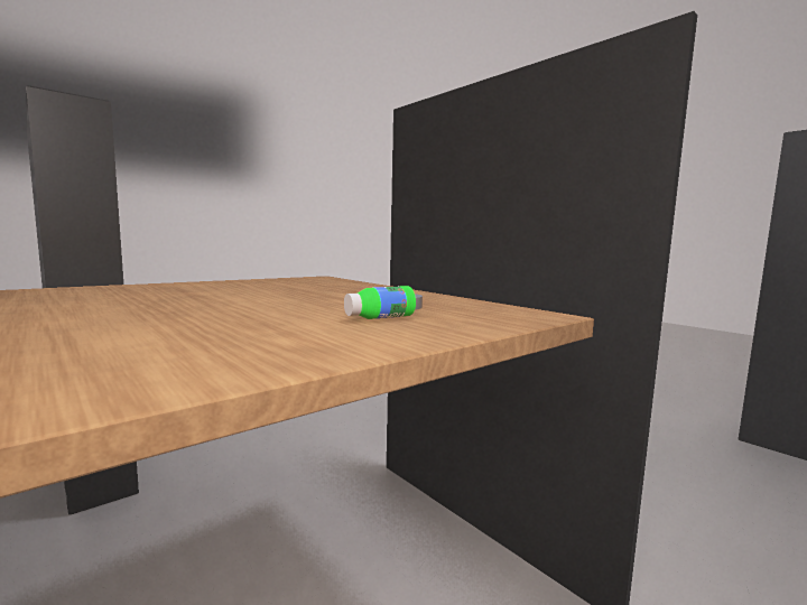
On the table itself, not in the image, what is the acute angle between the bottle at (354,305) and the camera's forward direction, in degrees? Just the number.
59

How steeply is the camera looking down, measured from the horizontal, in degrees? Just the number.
9

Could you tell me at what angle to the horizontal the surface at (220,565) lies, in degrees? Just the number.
0

